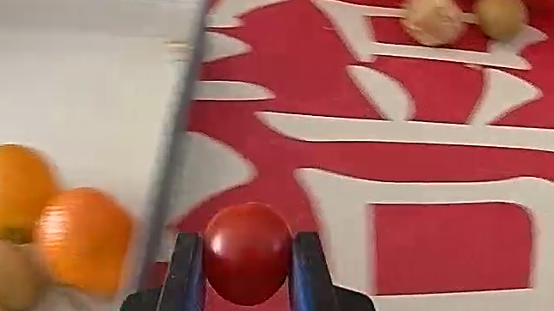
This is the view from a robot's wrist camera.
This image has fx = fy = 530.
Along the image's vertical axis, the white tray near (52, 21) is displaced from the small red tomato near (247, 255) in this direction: up.
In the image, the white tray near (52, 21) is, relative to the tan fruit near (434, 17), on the left.
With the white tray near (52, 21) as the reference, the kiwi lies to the right in the picture.
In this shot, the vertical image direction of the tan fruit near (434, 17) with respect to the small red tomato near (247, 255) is up.
